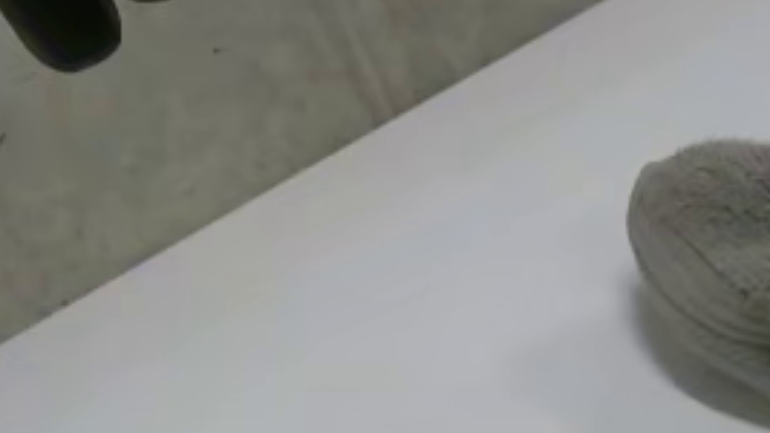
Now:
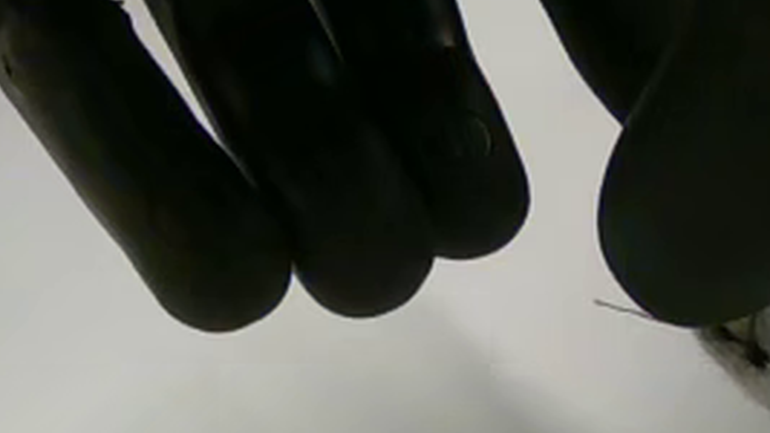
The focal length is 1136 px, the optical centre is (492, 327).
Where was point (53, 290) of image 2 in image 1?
out of view
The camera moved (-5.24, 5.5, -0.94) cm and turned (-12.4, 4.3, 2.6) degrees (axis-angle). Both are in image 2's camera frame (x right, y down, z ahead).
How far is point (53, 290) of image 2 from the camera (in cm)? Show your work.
In image 1: out of view, so can't triangulate
Depth by eye ≈ 35.7 cm
